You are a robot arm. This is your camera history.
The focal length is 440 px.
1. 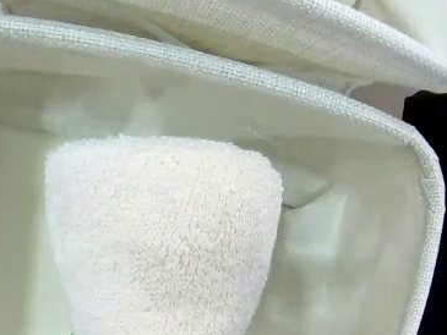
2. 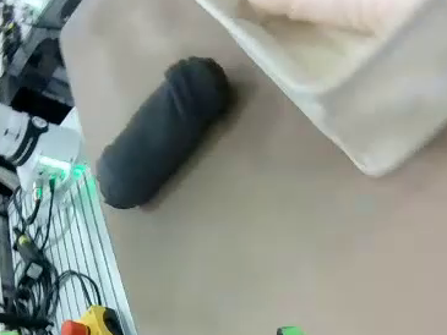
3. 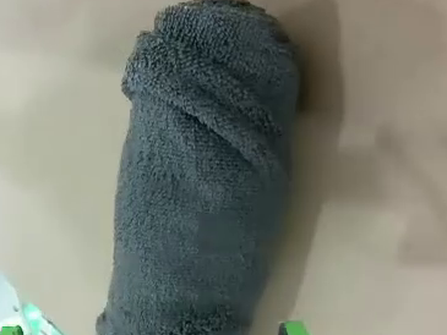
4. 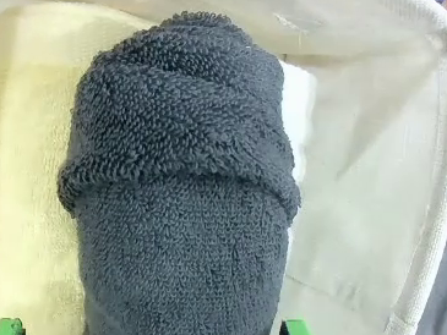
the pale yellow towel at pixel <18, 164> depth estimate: 6 in.
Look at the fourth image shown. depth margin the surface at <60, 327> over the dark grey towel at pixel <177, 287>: 2 in.
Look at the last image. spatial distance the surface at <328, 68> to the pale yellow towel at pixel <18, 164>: 7 in.
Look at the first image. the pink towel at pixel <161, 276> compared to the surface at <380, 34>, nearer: The pink towel at pixel <161, 276>.
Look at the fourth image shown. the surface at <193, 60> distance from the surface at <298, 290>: 7 in.
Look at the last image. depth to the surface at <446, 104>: 7 in.
